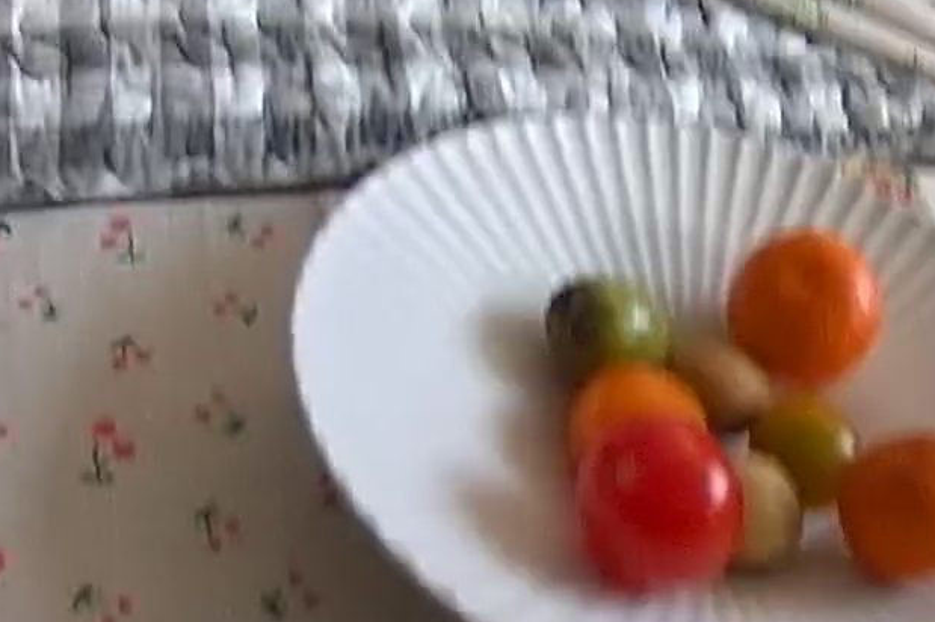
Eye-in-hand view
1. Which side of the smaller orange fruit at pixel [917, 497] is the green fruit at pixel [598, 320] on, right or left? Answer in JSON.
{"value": "left"}
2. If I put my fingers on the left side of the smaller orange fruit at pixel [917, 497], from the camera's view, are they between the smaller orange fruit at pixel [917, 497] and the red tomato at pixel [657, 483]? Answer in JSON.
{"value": "yes"}
